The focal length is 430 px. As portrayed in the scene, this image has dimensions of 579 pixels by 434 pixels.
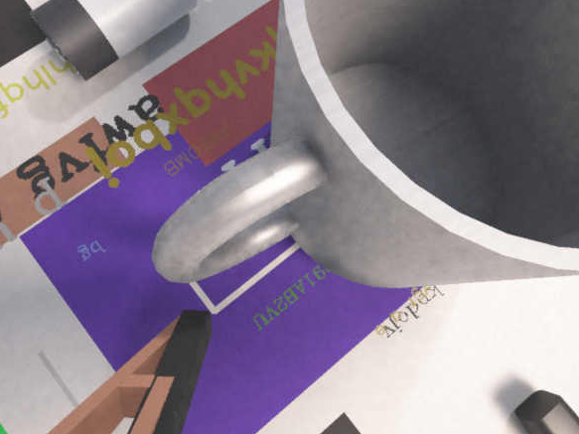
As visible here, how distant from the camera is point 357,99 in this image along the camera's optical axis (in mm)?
162

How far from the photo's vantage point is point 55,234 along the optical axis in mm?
149

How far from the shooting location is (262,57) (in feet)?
0.548

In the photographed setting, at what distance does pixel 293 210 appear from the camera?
0.400 feet

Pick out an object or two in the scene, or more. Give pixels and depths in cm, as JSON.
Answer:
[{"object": "mug", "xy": [443, 112], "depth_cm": 16.3}, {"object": "battery", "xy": [111, 16], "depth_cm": 14.1}]

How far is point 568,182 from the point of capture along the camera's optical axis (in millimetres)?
118

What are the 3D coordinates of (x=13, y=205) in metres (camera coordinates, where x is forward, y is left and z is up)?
(0.150, 0.096, 0.004)

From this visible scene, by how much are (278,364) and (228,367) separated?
0.66 inches

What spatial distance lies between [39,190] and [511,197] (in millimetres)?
165

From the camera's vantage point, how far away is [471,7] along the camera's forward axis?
0.422ft

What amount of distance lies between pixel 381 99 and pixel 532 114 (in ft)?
0.168

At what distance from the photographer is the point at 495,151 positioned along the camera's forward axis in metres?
0.161

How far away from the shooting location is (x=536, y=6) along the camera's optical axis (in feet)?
0.383

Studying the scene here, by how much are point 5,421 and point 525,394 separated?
173 millimetres

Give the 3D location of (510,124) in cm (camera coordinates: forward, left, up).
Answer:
(14.9, -7.7, 3.2)
